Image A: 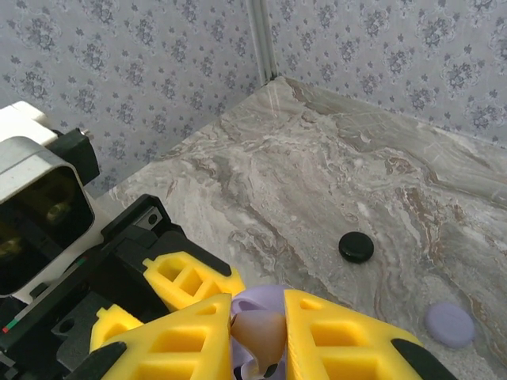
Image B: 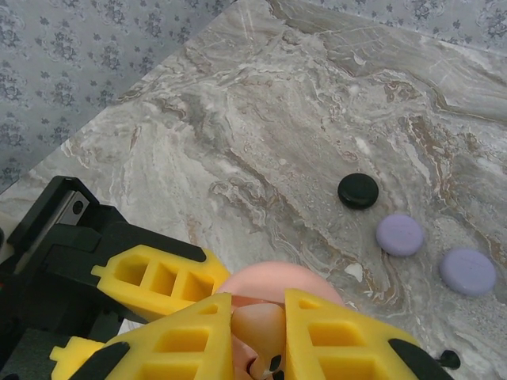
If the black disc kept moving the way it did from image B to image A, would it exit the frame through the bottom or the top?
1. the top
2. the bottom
2
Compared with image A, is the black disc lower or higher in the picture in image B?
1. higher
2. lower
1
